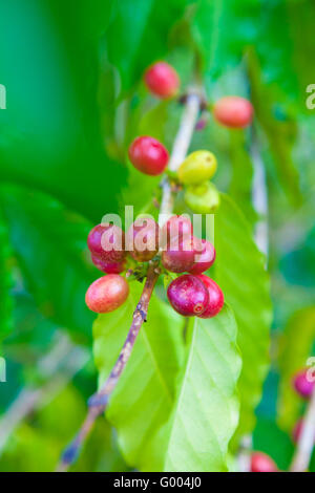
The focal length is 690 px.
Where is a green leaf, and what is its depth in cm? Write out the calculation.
Pixel: (244, 302)
Endpoints: (227, 197), (252, 428)
Span in the image = sqrt((252 - 227)^2 + (428 - 197)^2) = 232 px
Real span ≈ 9.9 cm
Distance = focal length * real span / span in the image = 690 * 9.9 / 232 = 29.4 cm
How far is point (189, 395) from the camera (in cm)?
24.4
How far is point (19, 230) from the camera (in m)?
0.357
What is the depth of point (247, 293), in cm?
29.5
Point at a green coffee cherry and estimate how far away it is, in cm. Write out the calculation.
Pixel: (197, 168)
Endpoints: (180, 179), (214, 156)
Span in the image = sqrt((214 - 180)^2 + (179 - 156)^2) = 41 px
Real span ≈ 1.6 cm
Distance = focal length * real span / span in the image = 690 * 1.6 / 41 = 26.9 cm
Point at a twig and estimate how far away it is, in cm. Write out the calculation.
Pixel: (145, 296)
Endpoints: (66, 469), (195, 91)
Span in the image = sqrt((195 - 66)^2 + (469 - 91)^2) = 399 px
Real span ≈ 12.1 cm
Distance = focal length * real span / span in the image = 690 * 12.1 / 399 = 20.9 cm
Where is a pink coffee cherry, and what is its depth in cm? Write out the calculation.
Pixel: (212, 297)
Endpoints: (209, 277), (214, 316)
Span in the image = sqrt((214 - 209)^2 + (316 - 277)^2) = 39 px
Real span ≈ 1.3 cm
Distance = focal length * real span / span in the image = 690 * 1.3 / 39 = 23.0 cm
